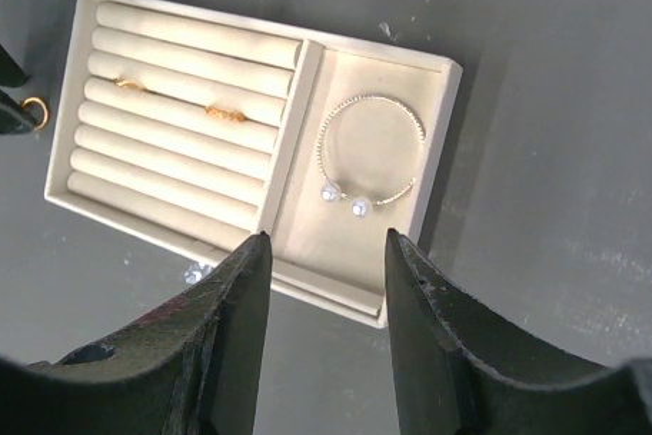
Determine whether the beige jewelry tray @ x=328, y=251 is within 20 cm of the end-effector fingertips.
A. No
B. Yes
-> B
